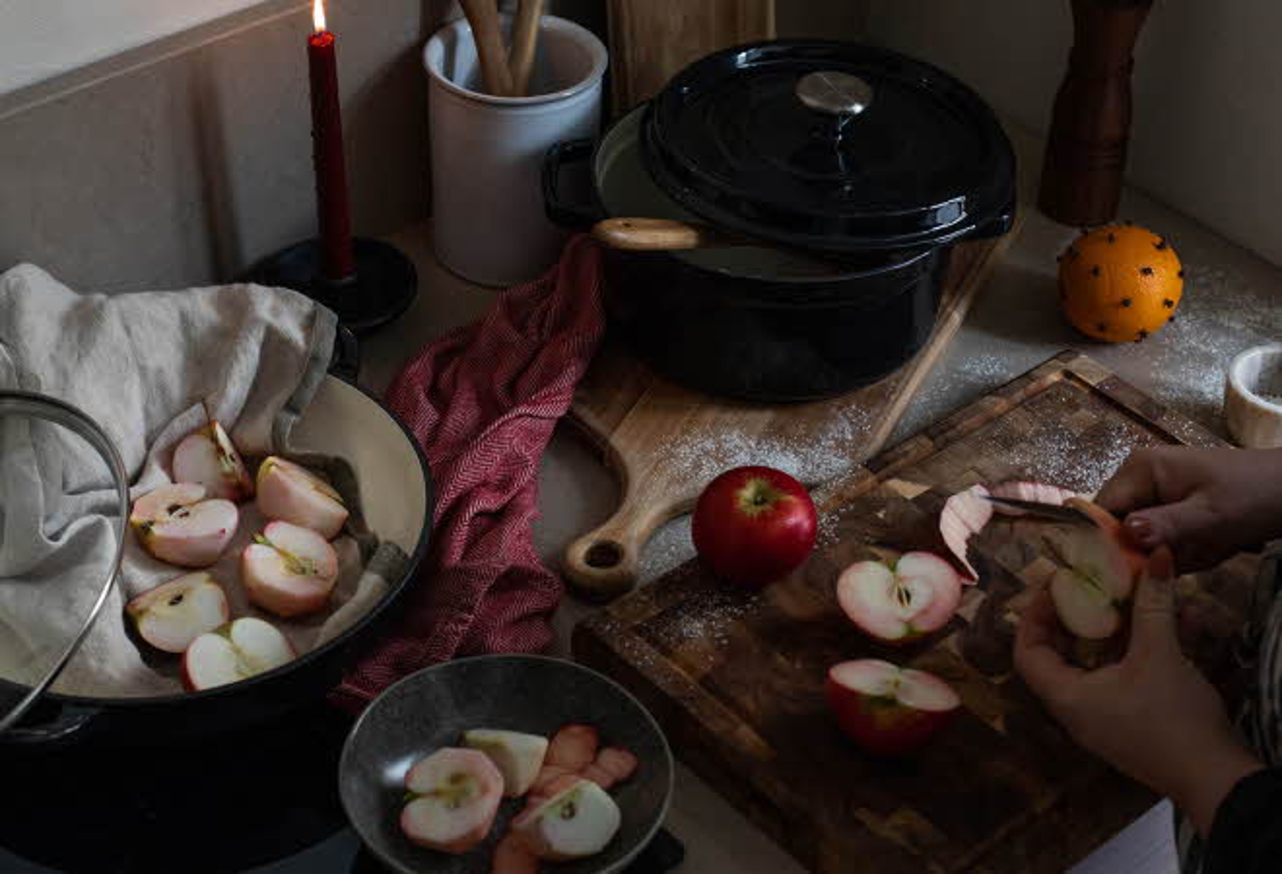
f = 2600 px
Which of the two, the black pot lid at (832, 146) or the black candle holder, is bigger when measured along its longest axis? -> The black pot lid
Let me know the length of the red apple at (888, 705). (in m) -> About 0.07m
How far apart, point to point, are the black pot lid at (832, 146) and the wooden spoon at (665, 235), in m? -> About 0.13m
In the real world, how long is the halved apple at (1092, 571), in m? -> About 0.08m
